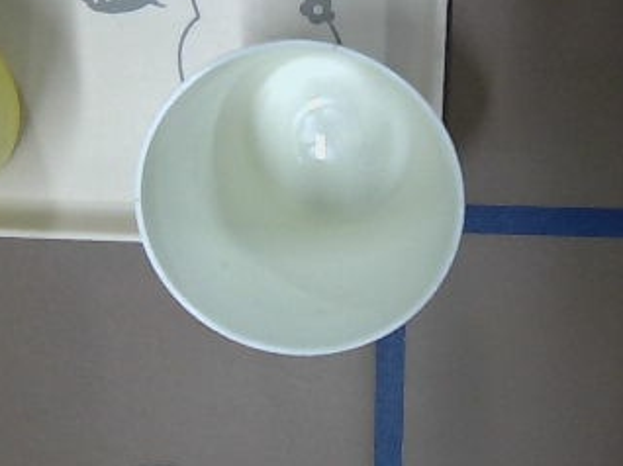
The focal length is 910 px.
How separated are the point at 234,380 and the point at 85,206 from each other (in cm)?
7.8

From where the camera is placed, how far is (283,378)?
1.046 ft

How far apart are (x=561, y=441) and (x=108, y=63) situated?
198mm

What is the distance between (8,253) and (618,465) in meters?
0.220

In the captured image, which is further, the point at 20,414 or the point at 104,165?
the point at 20,414

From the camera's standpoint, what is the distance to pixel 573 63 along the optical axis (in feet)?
0.907

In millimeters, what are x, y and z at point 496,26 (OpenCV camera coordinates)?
(58, -64, 276)

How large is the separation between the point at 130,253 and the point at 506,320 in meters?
0.128

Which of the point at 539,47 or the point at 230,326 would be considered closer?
the point at 230,326

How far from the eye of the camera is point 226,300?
23.5 cm

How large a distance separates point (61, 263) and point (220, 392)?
0.069 m

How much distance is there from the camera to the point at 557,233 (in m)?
0.293

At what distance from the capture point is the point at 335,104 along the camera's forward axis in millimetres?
285

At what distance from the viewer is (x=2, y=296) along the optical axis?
32.1 cm

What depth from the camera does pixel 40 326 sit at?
32.3 centimetres

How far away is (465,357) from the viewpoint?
31.0cm

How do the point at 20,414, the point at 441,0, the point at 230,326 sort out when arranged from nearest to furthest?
the point at 230,326, the point at 441,0, the point at 20,414

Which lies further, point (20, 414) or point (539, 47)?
point (20, 414)

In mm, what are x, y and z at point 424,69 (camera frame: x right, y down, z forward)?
(35, -51, 280)

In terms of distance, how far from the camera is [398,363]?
12.32 inches

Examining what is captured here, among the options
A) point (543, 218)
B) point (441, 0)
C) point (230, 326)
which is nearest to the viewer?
point (230, 326)

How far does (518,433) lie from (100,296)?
0.493ft

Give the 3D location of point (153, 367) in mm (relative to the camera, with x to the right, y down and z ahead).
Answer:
(-54, 46, 323)
